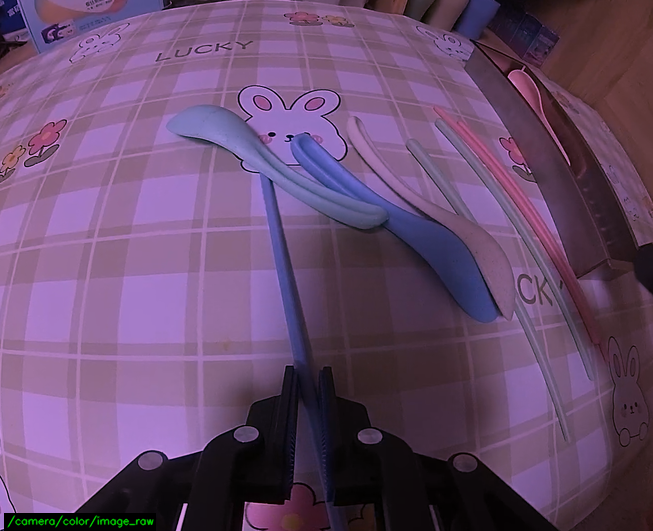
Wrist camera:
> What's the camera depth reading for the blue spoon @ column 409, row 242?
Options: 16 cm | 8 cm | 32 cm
16 cm
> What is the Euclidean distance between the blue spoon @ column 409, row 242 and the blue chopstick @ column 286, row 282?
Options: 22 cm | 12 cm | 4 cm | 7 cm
7 cm
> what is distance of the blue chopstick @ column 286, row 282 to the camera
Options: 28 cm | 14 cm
14 cm
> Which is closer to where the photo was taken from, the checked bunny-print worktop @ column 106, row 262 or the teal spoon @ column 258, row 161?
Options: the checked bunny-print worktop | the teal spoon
the checked bunny-print worktop
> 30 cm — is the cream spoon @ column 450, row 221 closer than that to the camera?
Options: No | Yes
Yes
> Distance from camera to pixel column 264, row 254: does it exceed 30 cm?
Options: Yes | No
No
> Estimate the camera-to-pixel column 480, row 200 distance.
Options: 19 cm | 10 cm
19 cm
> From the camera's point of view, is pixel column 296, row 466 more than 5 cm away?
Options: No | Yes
Yes
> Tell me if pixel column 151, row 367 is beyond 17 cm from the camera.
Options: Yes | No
No
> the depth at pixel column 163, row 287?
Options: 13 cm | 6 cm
13 cm
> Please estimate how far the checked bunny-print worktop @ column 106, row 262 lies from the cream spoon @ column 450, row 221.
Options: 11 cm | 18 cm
18 cm
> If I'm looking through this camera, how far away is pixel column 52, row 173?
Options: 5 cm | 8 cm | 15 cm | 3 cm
15 cm
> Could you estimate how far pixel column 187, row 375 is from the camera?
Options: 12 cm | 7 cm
12 cm
